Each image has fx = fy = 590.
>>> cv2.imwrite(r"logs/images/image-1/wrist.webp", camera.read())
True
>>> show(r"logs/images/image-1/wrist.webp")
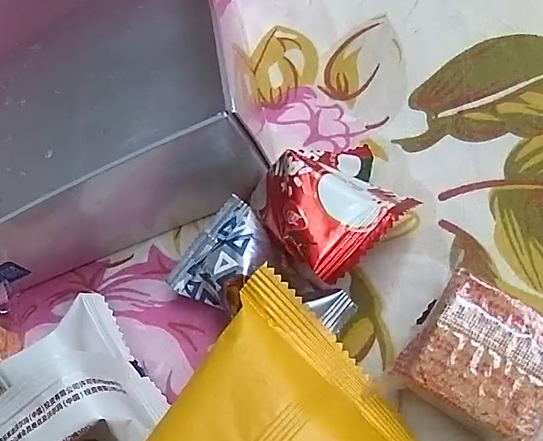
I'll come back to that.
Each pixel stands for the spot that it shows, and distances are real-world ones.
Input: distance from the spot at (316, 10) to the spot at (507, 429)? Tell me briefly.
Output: Around 198 mm, point to point.
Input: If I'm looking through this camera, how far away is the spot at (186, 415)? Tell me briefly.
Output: About 145 mm.
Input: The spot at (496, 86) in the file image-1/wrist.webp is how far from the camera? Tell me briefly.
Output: Depth: 208 mm.
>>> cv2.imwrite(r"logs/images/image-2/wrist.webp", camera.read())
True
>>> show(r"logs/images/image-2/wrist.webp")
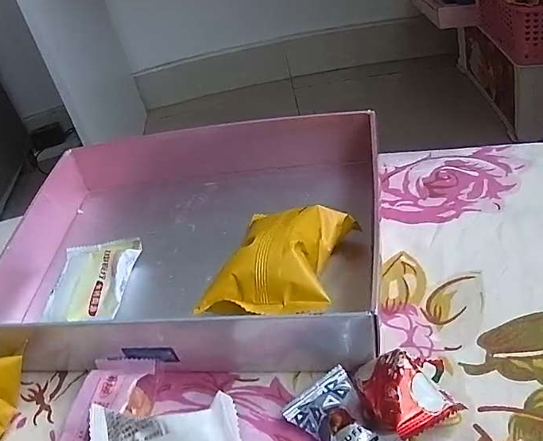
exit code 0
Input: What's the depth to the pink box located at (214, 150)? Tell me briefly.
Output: 454 mm, roughly.
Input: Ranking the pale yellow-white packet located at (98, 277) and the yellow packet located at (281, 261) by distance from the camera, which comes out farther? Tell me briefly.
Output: Farther: the pale yellow-white packet
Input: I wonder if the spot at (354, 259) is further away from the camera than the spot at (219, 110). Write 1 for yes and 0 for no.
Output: 0
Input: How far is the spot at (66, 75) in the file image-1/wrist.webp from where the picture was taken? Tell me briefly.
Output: Roughly 308 mm from the viewpoint.
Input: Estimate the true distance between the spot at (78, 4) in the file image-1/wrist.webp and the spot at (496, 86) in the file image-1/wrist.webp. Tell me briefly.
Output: Around 250 mm, point to point.
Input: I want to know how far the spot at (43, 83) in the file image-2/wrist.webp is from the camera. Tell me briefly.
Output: Looks like 1180 mm.
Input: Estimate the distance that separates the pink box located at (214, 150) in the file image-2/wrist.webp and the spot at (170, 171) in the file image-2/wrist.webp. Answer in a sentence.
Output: I'd say 42 mm.
